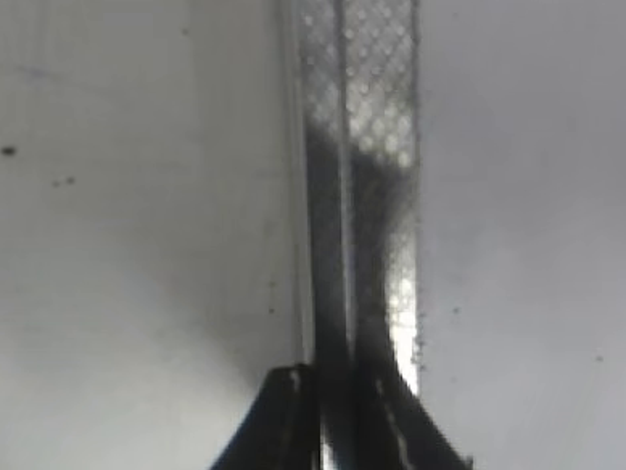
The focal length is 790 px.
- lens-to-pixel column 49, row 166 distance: 10 cm
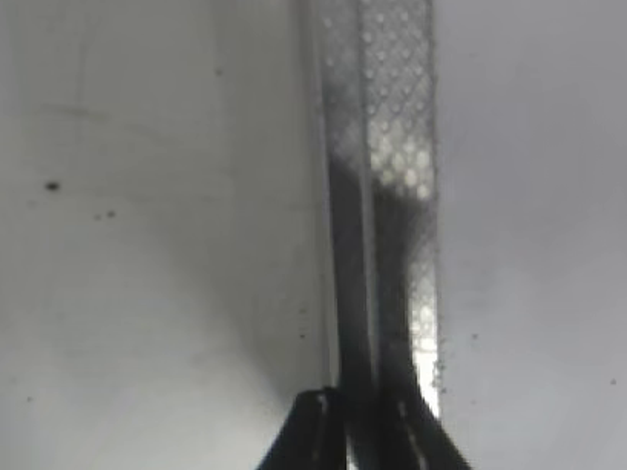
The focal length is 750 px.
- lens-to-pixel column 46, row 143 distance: 11 cm
